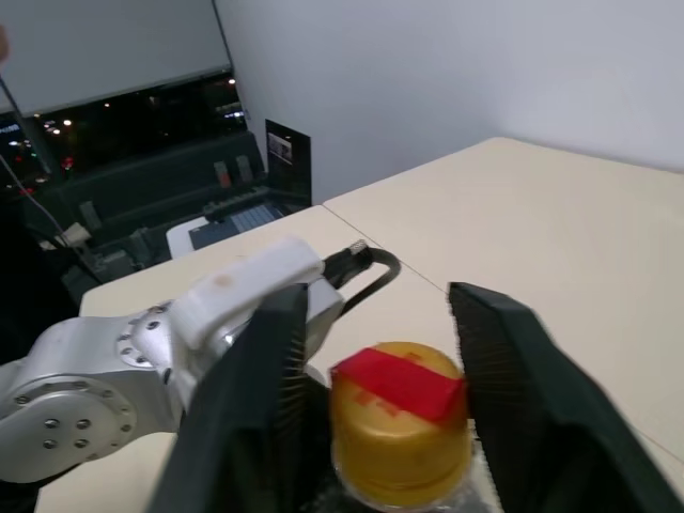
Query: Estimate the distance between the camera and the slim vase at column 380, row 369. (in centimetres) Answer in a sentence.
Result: I can't spot any slim vase.
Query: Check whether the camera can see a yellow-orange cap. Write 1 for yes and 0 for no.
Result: 1
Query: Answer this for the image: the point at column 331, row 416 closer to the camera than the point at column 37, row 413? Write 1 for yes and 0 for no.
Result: 1
